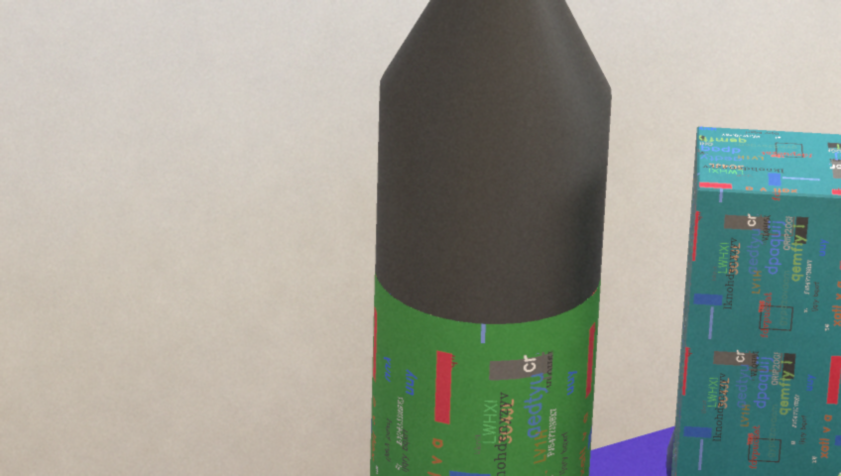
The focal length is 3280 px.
Q1. Is it the surface at column 666, row 416 or the surface at column 408, row 287 that's closer to the camera? Use a full sentence.
A1. Comparing the surface at column 666, row 416 and the surface at column 408, row 287, the smaller distance from the camera belongs to the surface at column 408, row 287.

Q2. Estimate the camera's range to the surface at column 126, row 50. In cm, please. Use a full sentence.
A2. Along the camera's viewing axis, the surface at column 126, row 50 is 153 cm out.

Q3. Please report the distance between the lens and the surface at column 483, row 420. In cm, please. Use a full sentence.
A3. The surface at column 483, row 420 has a depth from the camera of 125 cm.

Q4. The surface at column 719, row 358 is how far from the camera? In cm, please. Use a full sentence.
A4. The scene depth at the surface at column 719, row 358 is 124 cm.

